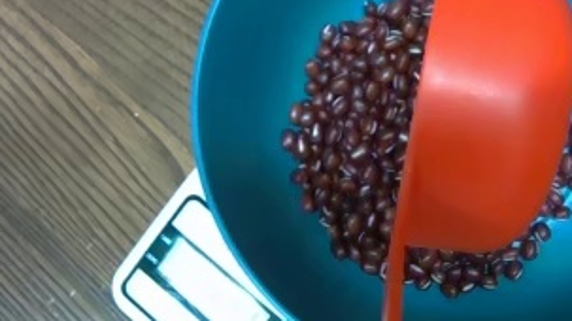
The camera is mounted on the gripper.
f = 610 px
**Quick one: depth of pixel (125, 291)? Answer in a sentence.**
From the viewpoint of this photo, pixel (125, 291) is 282 mm away.

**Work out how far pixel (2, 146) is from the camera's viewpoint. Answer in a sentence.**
The estimated depth of pixel (2, 146) from the camera is 322 mm.

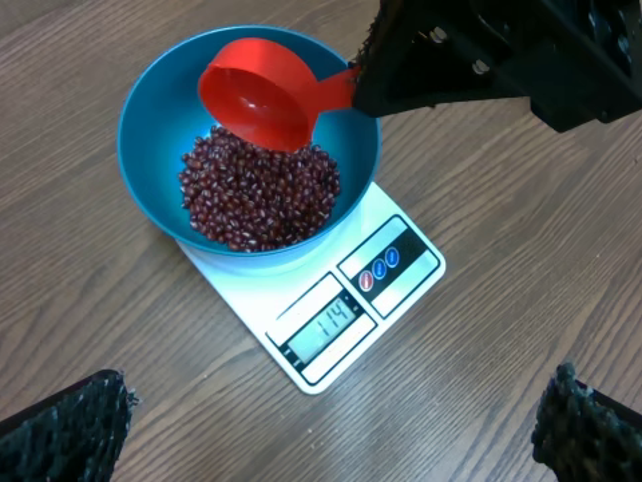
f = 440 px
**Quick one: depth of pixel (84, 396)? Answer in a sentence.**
From the viewpoint of this photo, pixel (84, 396) is 83 mm away.

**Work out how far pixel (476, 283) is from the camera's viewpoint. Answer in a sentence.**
The estimated depth of pixel (476, 283) from the camera is 358 mm.

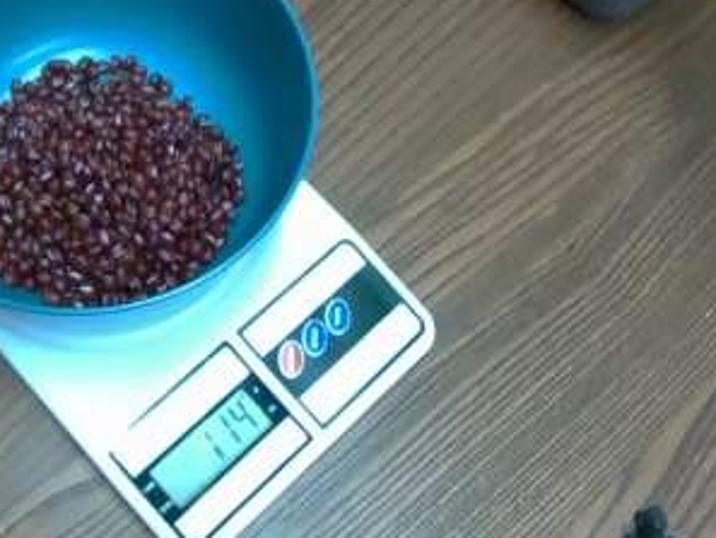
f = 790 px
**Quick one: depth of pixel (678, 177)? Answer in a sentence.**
From the viewpoint of this photo, pixel (678, 177) is 434 mm away.

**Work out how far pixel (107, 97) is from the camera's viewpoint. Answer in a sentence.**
The estimated depth of pixel (107, 97) from the camera is 327 mm.

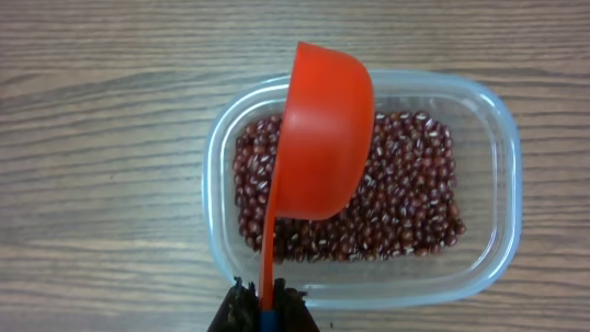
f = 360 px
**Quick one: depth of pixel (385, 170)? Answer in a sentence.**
From the viewpoint of this photo, pixel (385, 170) is 232 mm away.

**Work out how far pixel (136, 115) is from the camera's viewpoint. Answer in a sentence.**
The estimated depth of pixel (136, 115) from the camera is 245 mm.

